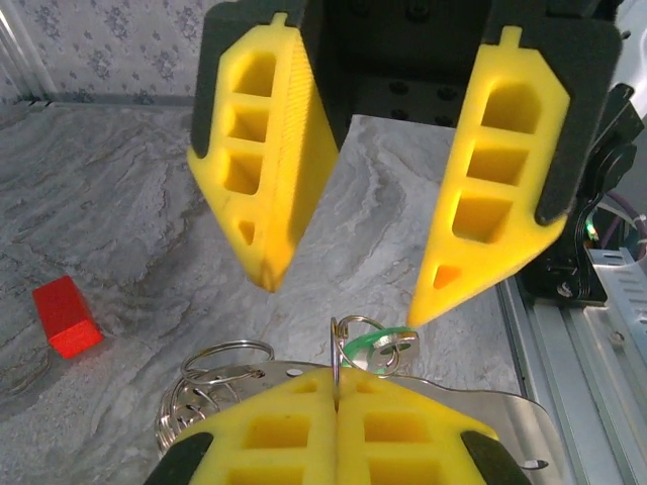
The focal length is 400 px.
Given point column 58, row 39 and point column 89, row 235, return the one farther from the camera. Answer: point column 58, row 39
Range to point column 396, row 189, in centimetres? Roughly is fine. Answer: 46
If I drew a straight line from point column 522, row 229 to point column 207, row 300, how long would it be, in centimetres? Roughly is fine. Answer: 31
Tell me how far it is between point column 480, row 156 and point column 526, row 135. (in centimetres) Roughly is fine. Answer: 1
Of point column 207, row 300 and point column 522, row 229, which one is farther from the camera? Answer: point column 207, row 300
